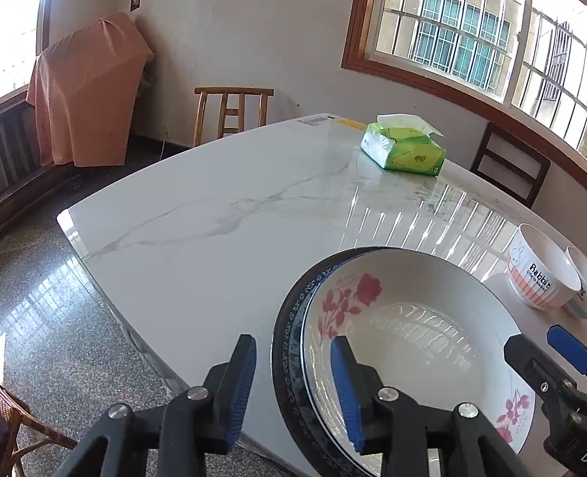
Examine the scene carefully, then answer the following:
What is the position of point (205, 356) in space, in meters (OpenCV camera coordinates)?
(-0.057, 0.074, 0.155)

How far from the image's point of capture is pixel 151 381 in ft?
2.35

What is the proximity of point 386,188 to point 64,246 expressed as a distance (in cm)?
159.7

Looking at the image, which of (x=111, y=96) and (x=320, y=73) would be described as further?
(x=111, y=96)

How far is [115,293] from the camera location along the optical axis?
0.18m

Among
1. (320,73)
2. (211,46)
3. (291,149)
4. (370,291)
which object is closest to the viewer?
(370,291)

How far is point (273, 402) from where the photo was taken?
0.14m

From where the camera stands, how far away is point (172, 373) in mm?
143

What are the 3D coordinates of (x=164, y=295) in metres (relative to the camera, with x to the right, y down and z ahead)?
(-0.099, 0.041, 0.188)

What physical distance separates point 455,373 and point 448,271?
8.0cm

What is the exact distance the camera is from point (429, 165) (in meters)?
0.44

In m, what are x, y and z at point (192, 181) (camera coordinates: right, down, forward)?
(-0.128, -0.076, 0.326)

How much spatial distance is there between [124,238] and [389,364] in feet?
0.84

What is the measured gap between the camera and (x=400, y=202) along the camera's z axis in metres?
0.35

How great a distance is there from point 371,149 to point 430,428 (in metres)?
0.47

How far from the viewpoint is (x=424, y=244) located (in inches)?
11.08

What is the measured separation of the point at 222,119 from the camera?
4.140 ft

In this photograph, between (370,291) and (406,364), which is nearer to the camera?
(406,364)

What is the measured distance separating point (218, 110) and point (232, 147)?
1.18 m

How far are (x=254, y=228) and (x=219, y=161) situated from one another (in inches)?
6.73

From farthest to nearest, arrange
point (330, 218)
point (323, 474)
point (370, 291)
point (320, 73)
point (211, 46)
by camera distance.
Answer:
point (211, 46), point (320, 73), point (330, 218), point (370, 291), point (323, 474)

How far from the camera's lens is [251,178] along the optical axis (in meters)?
0.34
